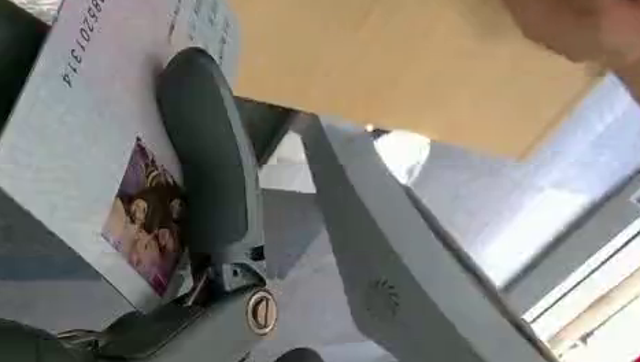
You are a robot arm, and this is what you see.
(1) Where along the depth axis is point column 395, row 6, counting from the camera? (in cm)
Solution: Around 36.3cm.
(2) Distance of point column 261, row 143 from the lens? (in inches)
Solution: Close to 55.5in.
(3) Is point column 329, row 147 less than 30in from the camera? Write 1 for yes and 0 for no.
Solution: 0
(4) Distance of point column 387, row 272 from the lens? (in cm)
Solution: Estimated at 127.0cm.
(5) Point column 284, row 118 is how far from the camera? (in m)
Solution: Point column 284, row 118 sits about 1.389m away.
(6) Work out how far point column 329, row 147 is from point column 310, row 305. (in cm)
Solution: The distance is about 100.3cm.
